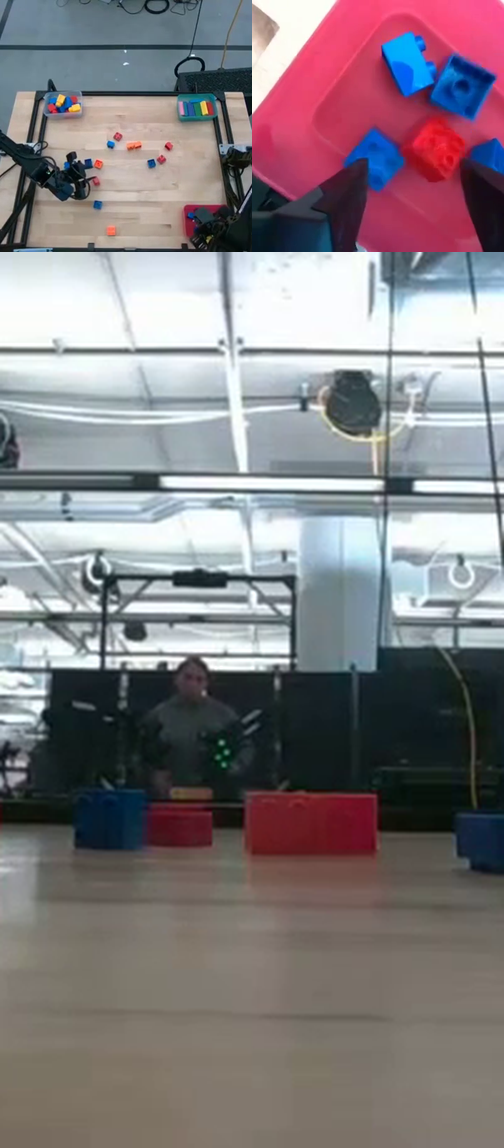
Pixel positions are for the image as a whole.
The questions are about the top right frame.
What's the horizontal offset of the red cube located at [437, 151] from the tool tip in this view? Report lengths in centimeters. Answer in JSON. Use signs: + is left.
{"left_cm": -1.8}

